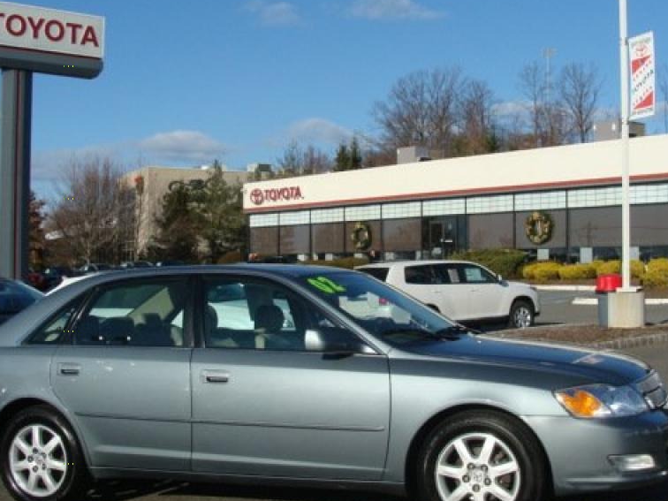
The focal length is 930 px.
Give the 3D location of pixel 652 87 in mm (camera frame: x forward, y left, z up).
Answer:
(17086, -5906, 3014)

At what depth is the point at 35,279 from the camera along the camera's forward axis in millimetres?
31341

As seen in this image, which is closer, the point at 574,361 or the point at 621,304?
the point at 574,361

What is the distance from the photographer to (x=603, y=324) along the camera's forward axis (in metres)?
17.0

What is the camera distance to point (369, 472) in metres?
5.44

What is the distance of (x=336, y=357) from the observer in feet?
18.2

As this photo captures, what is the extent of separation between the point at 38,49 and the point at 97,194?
1636 inches

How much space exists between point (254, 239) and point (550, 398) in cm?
5222

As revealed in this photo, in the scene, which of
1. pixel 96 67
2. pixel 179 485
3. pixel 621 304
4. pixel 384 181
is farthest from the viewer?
pixel 384 181

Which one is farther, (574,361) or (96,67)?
(96,67)

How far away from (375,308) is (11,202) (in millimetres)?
18107

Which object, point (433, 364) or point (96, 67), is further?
point (96, 67)

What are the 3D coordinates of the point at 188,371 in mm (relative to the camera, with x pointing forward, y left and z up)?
(5830, 910, -757)

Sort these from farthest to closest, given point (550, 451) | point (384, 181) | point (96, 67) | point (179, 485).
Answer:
point (384, 181), point (96, 67), point (179, 485), point (550, 451)

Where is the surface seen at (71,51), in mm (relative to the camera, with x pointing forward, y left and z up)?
(23189, 6597, 4989)

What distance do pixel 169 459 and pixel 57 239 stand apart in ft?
200

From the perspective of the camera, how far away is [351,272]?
266 inches

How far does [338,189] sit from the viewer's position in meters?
50.4

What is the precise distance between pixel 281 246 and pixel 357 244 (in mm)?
7010

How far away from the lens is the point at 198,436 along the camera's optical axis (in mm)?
5789

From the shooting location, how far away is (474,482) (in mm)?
5259

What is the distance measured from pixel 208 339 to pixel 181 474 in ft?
2.80

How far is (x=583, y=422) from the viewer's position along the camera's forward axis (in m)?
5.14
